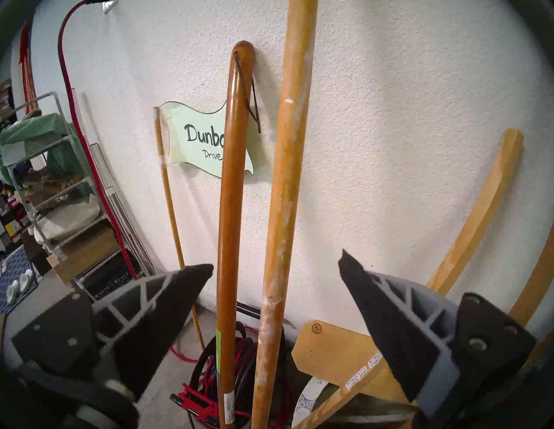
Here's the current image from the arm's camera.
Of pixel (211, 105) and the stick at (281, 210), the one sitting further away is pixel (211, 105).
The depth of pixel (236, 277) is 12.4 inches.
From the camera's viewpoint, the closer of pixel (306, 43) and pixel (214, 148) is pixel (306, 43).
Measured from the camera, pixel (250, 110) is 11.0 inches away.
